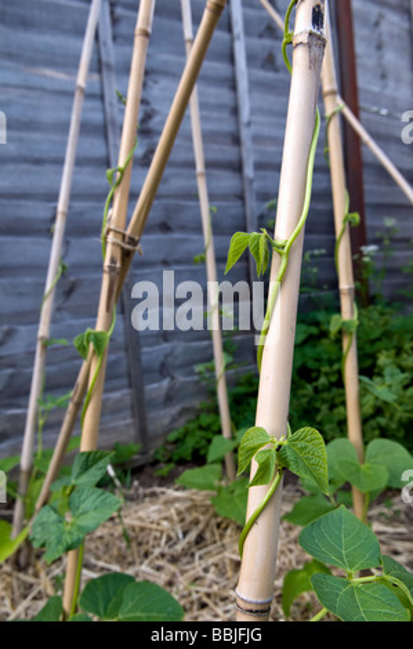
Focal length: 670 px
* **measured distance the young bean leaf at (x=358, y=599) to the green stem at (x=290, y=239):** 26 centimeters
* **greater camera distance (the bamboo cane at (x=343, y=258), the young bean leaf at (x=358, y=599)):** the bamboo cane
